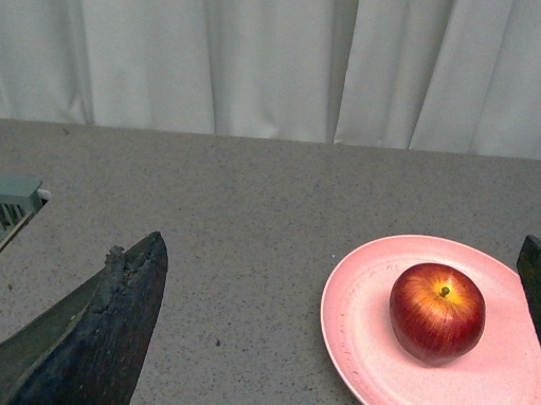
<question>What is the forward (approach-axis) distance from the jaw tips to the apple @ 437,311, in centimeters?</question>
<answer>~16.2cm</answer>
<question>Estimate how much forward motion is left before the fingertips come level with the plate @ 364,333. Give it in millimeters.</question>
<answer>~191mm</answer>
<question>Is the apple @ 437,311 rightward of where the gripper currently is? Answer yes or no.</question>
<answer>yes</answer>
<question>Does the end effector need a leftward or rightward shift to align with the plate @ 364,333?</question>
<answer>right</answer>
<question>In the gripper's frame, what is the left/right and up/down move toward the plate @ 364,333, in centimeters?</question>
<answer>5.2cm right / 26.7cm down</answer>
